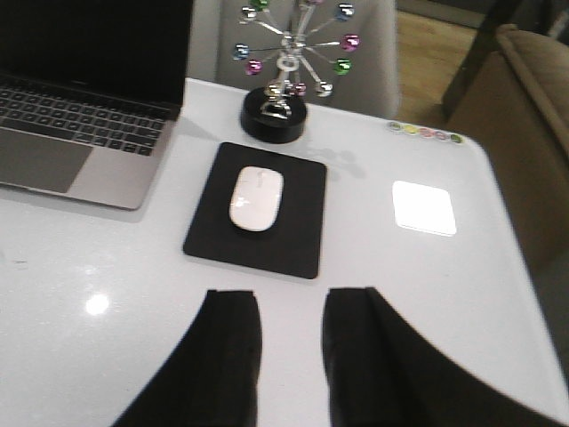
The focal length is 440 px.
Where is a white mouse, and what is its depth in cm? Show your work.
Pixel: (255, 199)
Endpoints: (233, 193), (279, 204)
Size in the image = √((279 - 233)² + (204 - 193)²) = 47 px
True size ≈ 5.9 cm
Depth = focal length × true size / size in the image = 440 × 5.9 / 47 = 55.2 cm
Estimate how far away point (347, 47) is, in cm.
58.5
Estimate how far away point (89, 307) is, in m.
0.438
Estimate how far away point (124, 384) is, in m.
0.397
